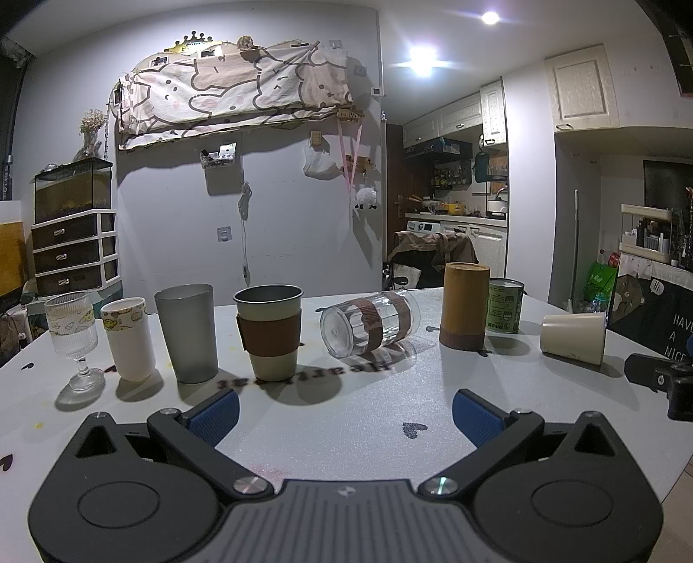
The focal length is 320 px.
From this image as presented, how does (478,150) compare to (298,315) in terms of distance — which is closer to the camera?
(298,315)

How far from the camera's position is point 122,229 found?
1.020m

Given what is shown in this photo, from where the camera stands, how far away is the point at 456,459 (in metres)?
0.239

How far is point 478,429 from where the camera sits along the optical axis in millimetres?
115

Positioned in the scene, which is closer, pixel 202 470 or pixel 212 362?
pixel 202 470

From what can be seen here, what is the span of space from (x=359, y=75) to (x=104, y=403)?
1.384 metres

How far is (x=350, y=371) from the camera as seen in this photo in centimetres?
39.2

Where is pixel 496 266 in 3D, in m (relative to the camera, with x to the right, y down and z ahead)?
(1.041, -0.338, 2.052)

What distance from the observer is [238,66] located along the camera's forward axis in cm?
92.1

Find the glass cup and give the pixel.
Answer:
[370, 322]

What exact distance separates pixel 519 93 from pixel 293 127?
148.3 centimetres

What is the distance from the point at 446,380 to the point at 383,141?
116.6 centimetres

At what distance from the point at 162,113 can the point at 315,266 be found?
2.916 feet

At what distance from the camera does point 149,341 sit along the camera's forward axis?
0.355m

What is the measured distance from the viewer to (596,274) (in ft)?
4.992

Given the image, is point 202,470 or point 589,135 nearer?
point 202,470

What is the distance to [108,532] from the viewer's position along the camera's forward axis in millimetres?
37

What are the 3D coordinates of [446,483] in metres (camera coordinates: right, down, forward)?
(0.022, 0.036, 0.061)
